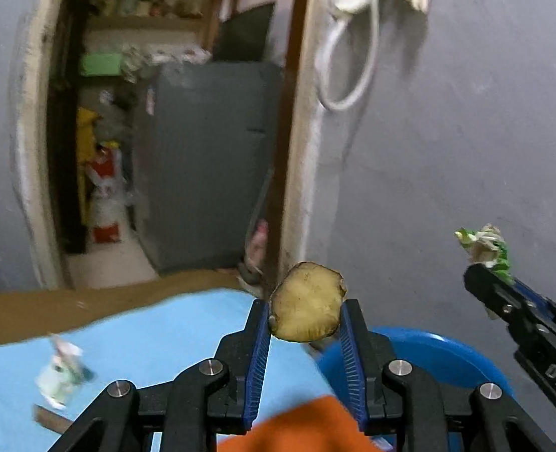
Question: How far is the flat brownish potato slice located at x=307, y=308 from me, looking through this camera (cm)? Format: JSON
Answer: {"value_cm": 11.3}

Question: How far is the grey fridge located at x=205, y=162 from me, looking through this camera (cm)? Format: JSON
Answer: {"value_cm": 109.0}

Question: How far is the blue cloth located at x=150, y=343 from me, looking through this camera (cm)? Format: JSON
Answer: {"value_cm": 23.2}

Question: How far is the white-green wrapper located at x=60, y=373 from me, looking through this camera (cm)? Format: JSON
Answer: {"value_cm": 18.5}

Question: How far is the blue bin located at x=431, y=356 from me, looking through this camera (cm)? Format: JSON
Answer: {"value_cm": 40.2}

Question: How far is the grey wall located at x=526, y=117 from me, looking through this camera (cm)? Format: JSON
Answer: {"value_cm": 42.4}

